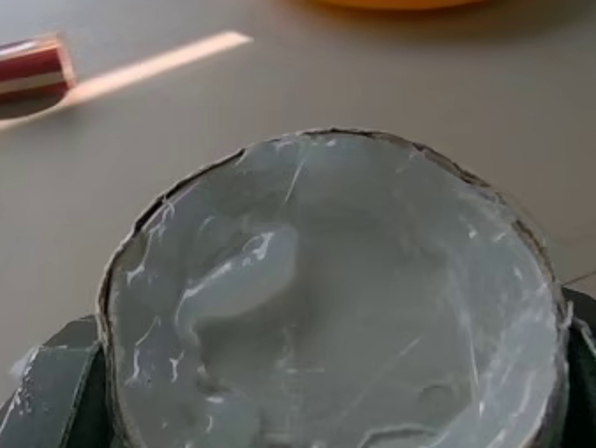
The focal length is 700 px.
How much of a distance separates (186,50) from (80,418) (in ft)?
1.19

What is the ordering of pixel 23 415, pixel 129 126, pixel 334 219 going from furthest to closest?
pixel 129 126
pixel 334 219
pixel 23 415

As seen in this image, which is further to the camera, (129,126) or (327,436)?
(129,126)

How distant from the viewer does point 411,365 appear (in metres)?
0.08

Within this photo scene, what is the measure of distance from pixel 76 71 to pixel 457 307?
357mm

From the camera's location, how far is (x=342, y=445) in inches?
2.85

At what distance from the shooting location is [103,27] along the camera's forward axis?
0.43m

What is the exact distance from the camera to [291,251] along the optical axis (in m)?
0.09

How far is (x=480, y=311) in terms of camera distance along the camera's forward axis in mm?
80

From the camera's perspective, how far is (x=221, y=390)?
75 millimetres

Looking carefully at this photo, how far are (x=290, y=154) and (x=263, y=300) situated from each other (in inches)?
0.79

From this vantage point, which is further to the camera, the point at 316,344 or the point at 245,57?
the point at 245,57

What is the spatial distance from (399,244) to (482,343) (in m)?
0.02

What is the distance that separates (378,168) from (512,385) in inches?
1.24

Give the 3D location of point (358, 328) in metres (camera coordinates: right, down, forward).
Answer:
(0.007, 0.013, 0.082)

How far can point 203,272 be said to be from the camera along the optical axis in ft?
0.28

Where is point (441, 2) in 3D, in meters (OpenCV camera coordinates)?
(0.082, -0.126, 0.413)

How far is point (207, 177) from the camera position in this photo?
0.09m

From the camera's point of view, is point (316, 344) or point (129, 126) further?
point (129, 126)

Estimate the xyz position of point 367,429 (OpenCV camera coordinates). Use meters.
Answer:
(0.007, 0.022, 0.074)

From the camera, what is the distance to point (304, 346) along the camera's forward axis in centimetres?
8.1

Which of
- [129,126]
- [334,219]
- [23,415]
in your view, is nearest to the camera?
[23,415]

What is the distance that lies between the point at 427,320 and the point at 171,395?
3.1cm
